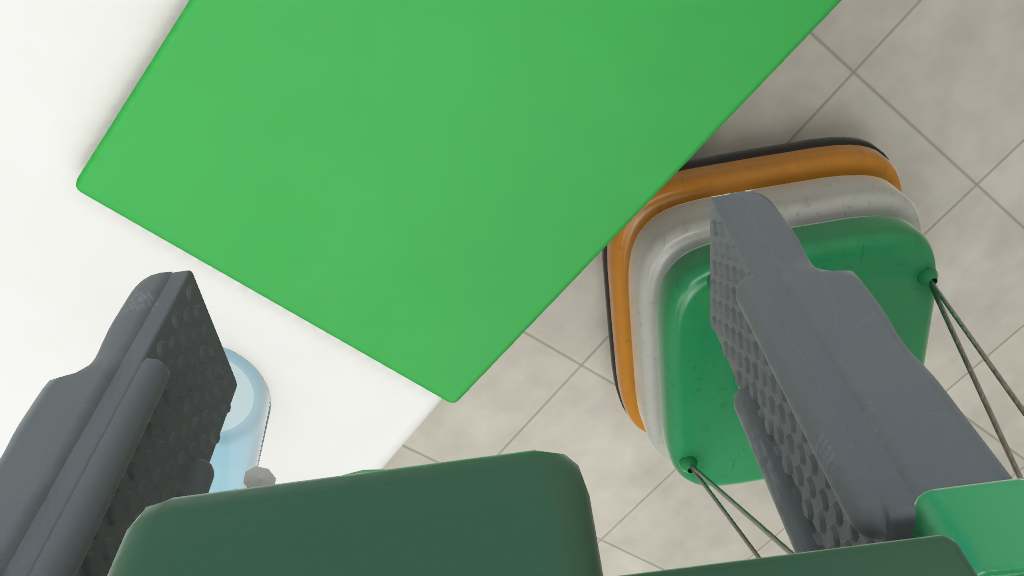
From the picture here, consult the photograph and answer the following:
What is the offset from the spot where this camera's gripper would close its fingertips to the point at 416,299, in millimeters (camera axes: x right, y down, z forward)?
(-35, 4, 225)

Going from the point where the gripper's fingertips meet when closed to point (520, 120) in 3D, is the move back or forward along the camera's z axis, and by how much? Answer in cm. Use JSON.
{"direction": "forward", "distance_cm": 18.6}

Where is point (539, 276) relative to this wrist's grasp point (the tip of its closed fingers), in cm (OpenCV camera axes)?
(2.3, -0.7, 22.6)

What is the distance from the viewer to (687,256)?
1109 millimetres

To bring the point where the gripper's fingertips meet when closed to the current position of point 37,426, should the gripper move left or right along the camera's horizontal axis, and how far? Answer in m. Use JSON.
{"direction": "left", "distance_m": 0.057}

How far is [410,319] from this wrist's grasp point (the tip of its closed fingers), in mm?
234

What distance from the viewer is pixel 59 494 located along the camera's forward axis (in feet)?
0.34

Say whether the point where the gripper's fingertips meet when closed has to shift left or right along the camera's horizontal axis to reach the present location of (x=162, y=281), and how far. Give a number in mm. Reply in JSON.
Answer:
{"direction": "left", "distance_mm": 53}

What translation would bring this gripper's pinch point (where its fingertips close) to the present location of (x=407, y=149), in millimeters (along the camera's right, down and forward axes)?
(-34, -59, 187)

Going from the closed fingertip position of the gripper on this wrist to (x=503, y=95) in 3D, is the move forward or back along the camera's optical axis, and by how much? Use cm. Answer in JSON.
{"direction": "forward", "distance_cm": 18.0}

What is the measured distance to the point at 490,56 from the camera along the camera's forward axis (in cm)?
32.9

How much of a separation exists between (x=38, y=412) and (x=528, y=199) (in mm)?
262

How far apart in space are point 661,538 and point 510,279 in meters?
1.52

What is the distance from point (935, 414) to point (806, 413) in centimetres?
1.4

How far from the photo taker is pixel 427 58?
0.33 metres

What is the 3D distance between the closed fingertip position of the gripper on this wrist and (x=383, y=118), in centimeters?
19.7

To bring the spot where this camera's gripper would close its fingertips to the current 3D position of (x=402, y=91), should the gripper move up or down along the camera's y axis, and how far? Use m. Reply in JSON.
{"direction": "up", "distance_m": 0.080}

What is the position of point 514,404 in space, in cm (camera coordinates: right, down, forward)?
(0.5, 21.6, 153.3)

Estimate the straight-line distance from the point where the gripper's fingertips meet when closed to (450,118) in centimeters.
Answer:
19.6

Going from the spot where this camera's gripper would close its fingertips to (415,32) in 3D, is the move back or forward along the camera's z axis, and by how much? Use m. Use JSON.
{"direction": "forward", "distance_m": 0.163}
